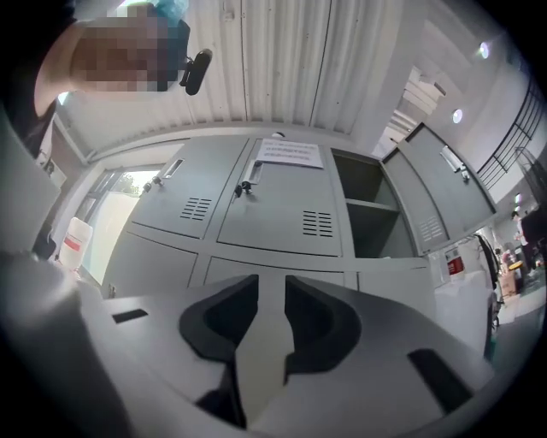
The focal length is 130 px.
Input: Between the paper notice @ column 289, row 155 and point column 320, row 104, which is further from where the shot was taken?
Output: point column 320, row 104
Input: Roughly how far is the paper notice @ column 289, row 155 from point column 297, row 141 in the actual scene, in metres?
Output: 0.114 m
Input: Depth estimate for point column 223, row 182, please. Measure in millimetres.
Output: 334 mm
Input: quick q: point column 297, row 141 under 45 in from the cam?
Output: yes
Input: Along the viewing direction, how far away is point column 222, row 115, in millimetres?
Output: 1246 mm
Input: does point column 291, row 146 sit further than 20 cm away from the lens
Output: yes
